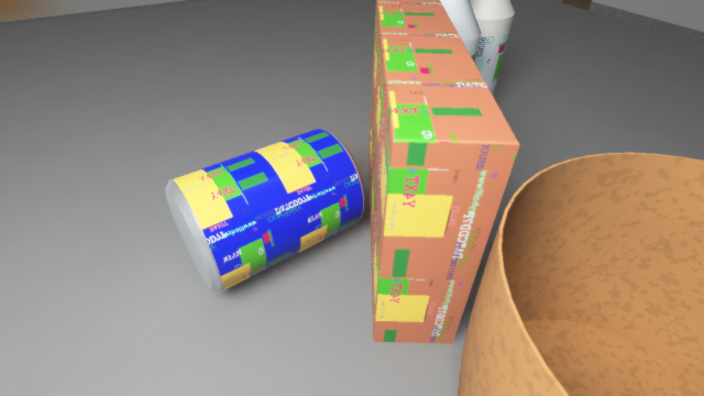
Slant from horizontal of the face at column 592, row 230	88 deg
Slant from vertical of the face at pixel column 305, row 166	64 deg
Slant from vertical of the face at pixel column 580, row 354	90 deg
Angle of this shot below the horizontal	40 deg
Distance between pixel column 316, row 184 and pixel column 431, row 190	10.1 centimeters
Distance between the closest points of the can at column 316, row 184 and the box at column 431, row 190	0.5 centimeters
